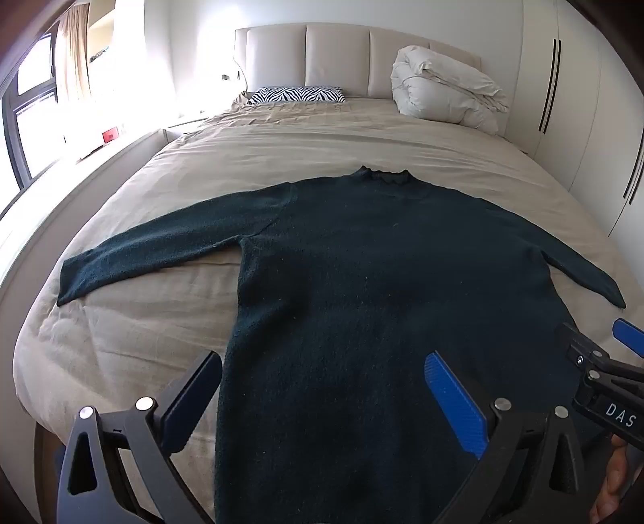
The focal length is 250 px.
The 3D distance between point (x=413, y=222) and point (x=353, y=488) comes to 13.5 in.
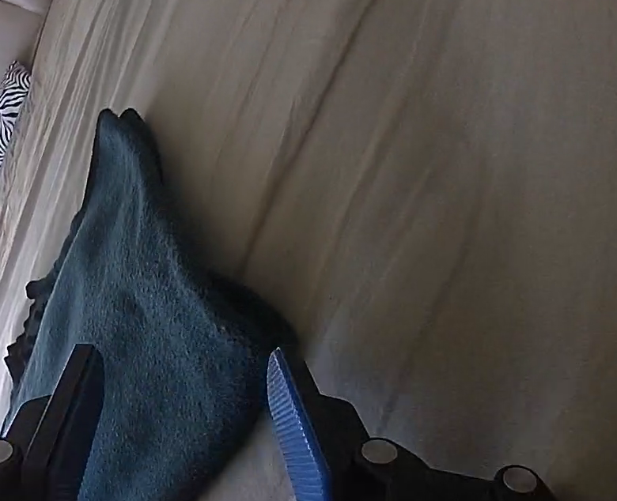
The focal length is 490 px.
The 3D distance between point (x=357, y=95) and point (x=413, y=6) comes to 1.2 in.
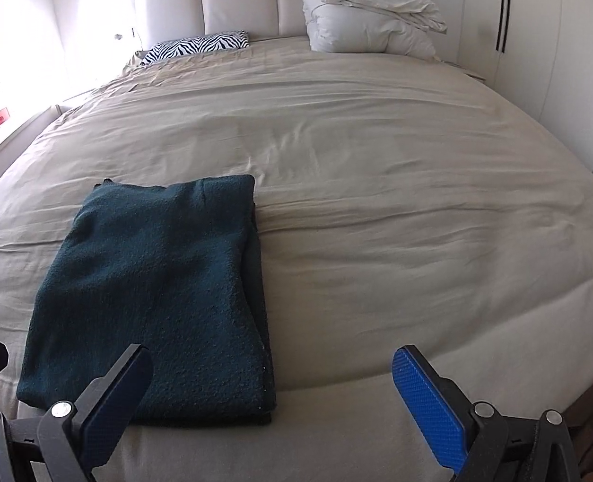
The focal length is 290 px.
The 3D distance between point (x=318, y=34) and point (x=365, y=440) comes to 55.6 in.
